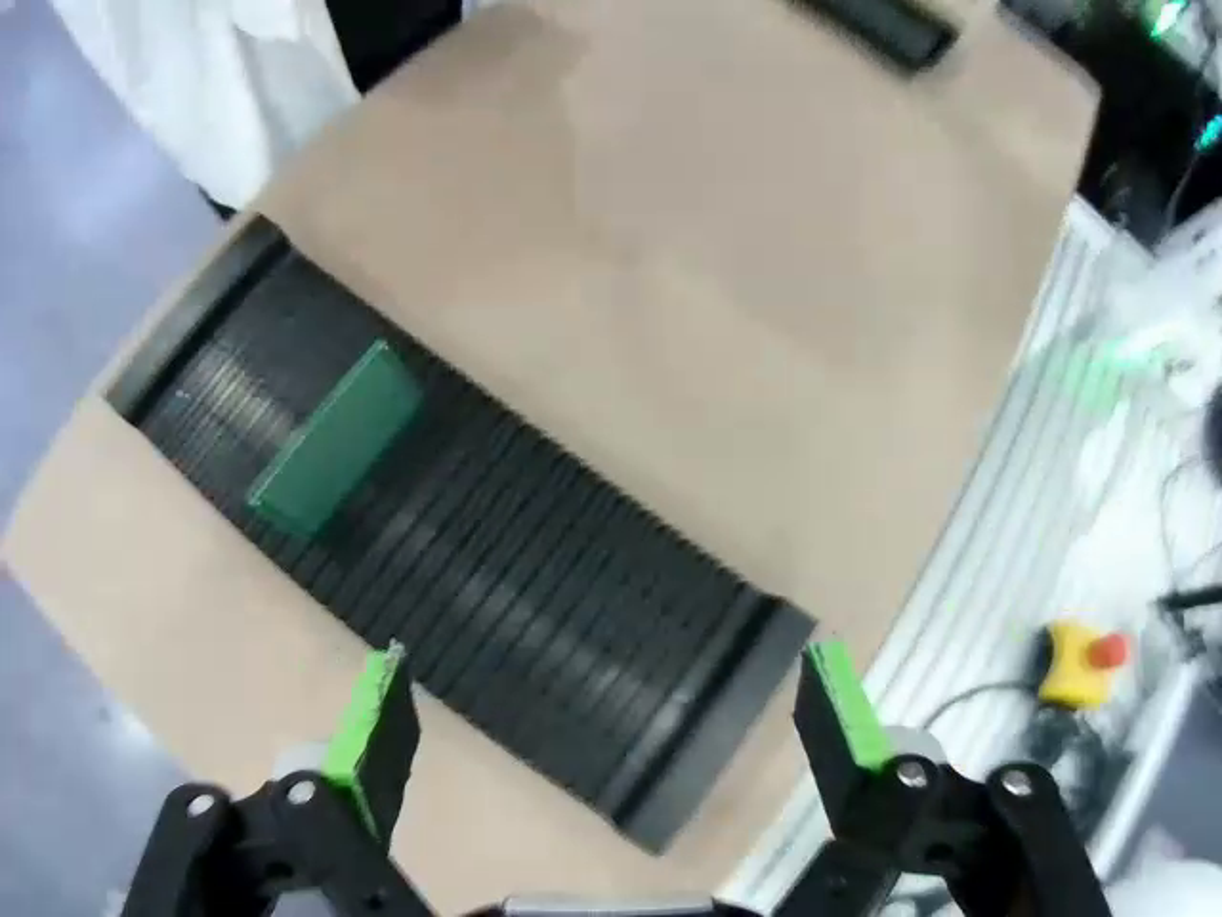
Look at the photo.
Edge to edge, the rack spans 17.4 centimeters.
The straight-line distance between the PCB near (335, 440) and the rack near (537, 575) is 15.0 centimeters.
